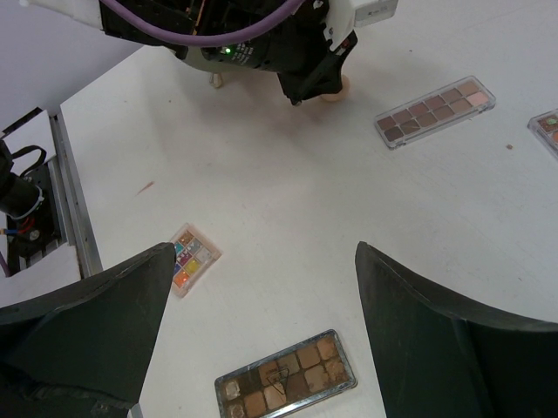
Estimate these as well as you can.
the depth at the small colourful palette @ x=190, y=257, in centimeters? Round it. Number only. Answer: 43
Let me know the depth of the brown palette @ x=284, y=383. In centimeters, please. Round it. Number only. Answer: 32
delta depth the spot at x=191, y=197 vs the spot at x=506, y=131, in centimeters? Round it. Number only. Answer: 11
Assess if the spot at x=534, y=131 is at a larger distance from the camera than the spot at x=227, y=36. Answer: Yes
So how far is the small colourful palette @ x=190, y=257 from the brown palette @ x=284, y=383, in centimeters? Round it. Number only. Answer: 19
For the log: distance between the spot at x=227, y=36 and the spot at x=26, y=93, in centimeters? Round it. Number only. Answer: 70
Quick one: the spot at x=411, y=24 nearer the lens than the spot at x=26, y=93? Answer: Yes
i need the depth for the spot at x=1, y=219
In centimeters, please. Round it. Number only. Answer: 60
